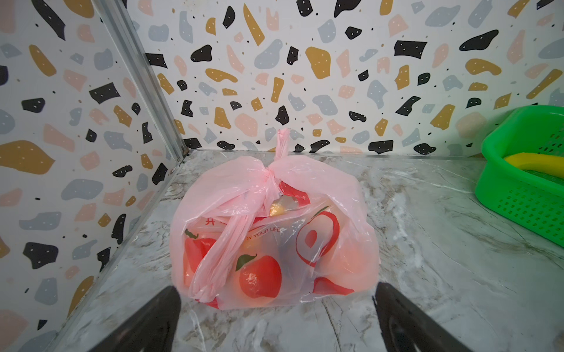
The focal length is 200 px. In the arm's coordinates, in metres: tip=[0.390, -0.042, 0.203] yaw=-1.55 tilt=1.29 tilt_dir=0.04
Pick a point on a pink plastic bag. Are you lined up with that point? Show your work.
Pink plastic bag: pixel (335, 188)
Spot straight below the gripper: below the picture
Offset right in the picture ≈ 0.063 m
Offset up in the picture ≈ 0.126 m
Picture right, in the arm's axes = (cos(yaw), sin(yaw)) = (cos(-1.55), sin(-1.55)) = (0.021, -1.000)
Picture up, in the arm's axes = (-sin(yaw), cos(yaw)) = (1.000, 0.021)
Move = offset right × picture right + offset up × picture up = 0.063 × (0.021, -1.000) + 0.126 × (1.000, 0.021) = (0.127, -0.060) m
Target = tip + move = (0.390, -0.042) + (0.127, -0.060) = (0.517, -0.102) m
Distance to move = √(0.127² + (-0.060)²) = 0.140 m
Lined up (within 0.02 m)? 0.140 ≥ 0.02, so no
